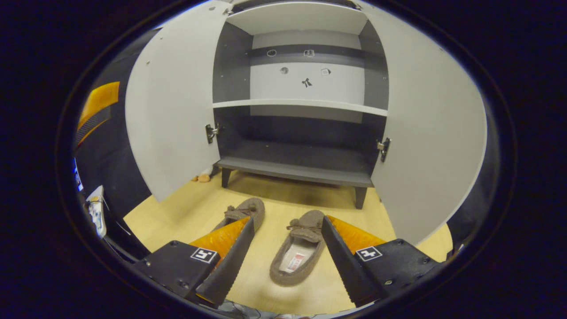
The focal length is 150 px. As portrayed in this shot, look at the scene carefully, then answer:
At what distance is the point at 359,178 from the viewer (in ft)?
1.038

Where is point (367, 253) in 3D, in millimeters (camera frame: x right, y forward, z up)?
(53, 60, -65)

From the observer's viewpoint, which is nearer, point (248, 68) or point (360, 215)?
point (360, 215)

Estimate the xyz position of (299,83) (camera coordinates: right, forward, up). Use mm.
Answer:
(63, 497, 375)

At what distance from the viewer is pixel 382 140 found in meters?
0.265

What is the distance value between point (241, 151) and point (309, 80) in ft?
1.375

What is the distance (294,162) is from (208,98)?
33.5 cm

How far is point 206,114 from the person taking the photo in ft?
1.114

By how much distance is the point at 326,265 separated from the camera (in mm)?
211

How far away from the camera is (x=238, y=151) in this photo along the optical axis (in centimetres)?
47.9

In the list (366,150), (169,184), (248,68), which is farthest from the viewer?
(248,68)

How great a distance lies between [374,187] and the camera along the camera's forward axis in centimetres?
27.9

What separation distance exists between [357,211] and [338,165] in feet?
0.551

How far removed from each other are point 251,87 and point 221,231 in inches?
25.73

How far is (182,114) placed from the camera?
0.257 meters

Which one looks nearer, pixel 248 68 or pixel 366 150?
pixel 366 150

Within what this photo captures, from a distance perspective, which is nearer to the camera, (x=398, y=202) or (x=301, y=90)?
(x=398, y=202)

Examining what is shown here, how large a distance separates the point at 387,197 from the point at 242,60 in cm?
70.5

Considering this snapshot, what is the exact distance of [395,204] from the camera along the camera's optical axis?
182 mm

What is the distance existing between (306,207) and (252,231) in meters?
0.276

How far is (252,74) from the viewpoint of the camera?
520 millimetres

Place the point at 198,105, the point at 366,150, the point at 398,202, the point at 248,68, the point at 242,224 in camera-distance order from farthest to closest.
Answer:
the point at 248,68, the point at 366,150, the point at 198,105, the point at 398,202, the point at 242,224

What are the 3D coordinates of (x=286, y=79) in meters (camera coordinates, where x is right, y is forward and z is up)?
(0.009, 0.503, 0.398)
